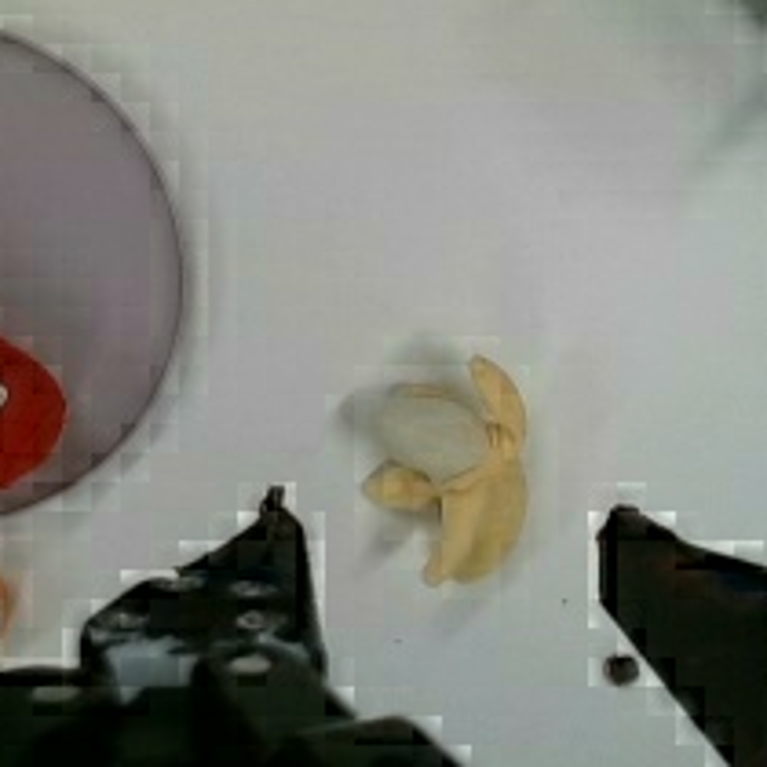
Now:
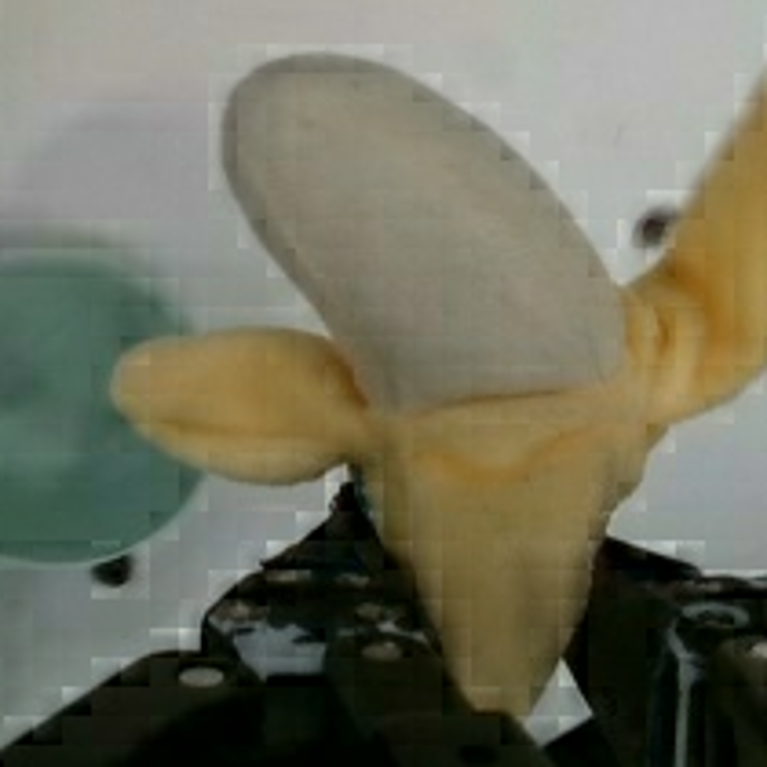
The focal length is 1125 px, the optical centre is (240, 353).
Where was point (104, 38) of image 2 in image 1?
out of view
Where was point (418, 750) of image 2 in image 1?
on the gripper
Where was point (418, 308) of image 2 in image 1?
out of view
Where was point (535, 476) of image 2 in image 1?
out of view
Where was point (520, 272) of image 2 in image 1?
out of view
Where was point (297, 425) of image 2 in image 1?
out of view
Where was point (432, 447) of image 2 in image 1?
out of view
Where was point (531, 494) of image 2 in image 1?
out of view
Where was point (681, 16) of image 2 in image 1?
out of view
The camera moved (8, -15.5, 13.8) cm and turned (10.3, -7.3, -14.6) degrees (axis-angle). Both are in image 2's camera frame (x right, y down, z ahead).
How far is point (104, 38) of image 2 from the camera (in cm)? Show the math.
Same point in image 1: out of view, so can't triangulate
Estimated depth: about 44.6 cm
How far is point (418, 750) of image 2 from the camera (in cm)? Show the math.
Same point in image 1: it moves with the camera, so can't triangulate
Estimated depth: about 8.7 cm
